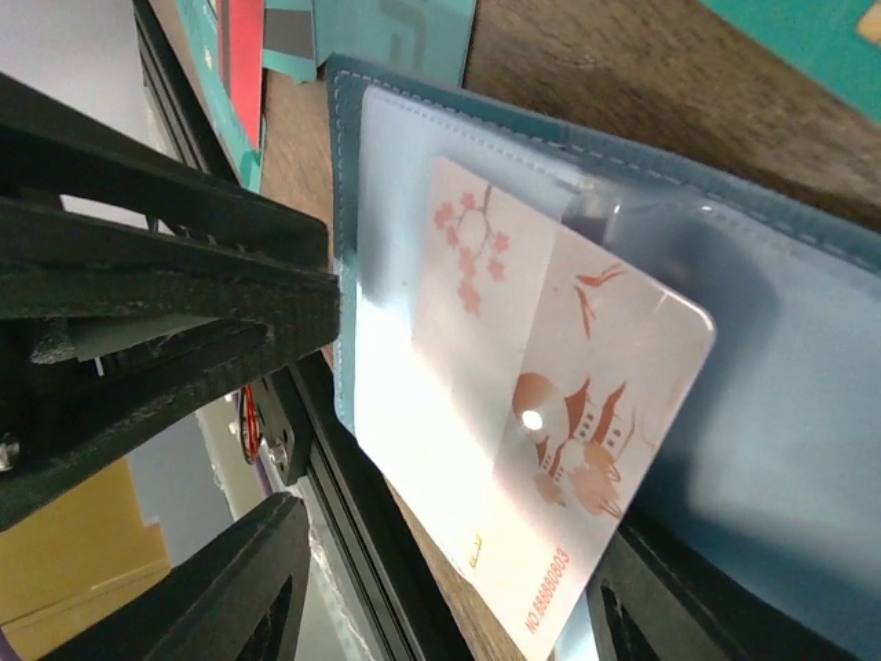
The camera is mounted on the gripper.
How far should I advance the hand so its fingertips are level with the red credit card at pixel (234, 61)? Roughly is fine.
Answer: Something like 18 cm.
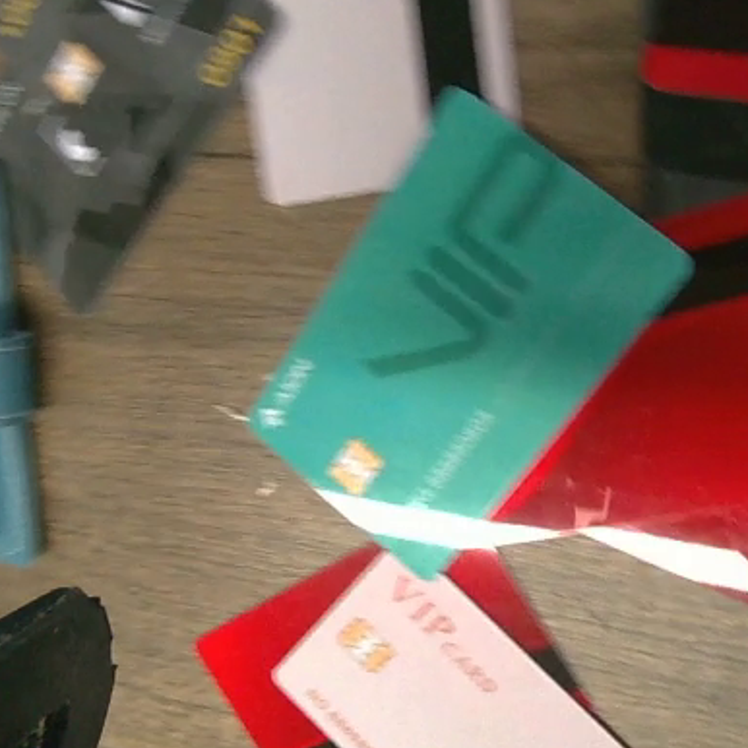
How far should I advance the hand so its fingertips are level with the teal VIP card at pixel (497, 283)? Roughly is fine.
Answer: Something like 7 cm.
